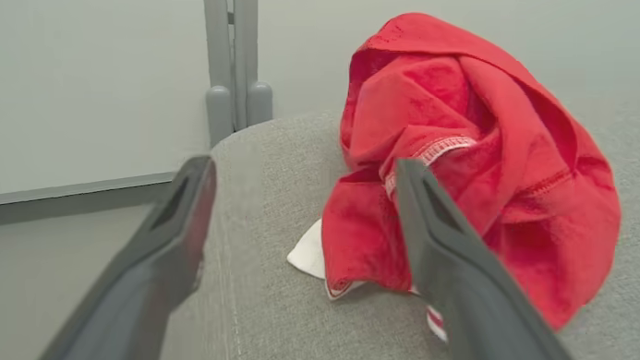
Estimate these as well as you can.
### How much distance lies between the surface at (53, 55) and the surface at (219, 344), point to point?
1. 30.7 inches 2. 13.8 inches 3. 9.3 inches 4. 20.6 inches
4. 20.6 inches

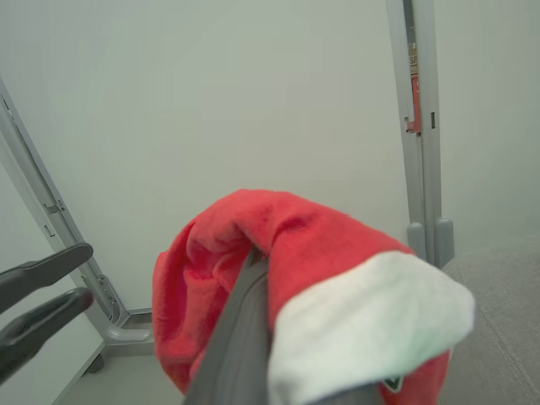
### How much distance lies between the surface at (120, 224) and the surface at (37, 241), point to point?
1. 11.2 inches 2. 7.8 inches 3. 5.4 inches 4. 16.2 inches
2. 7.8 inches

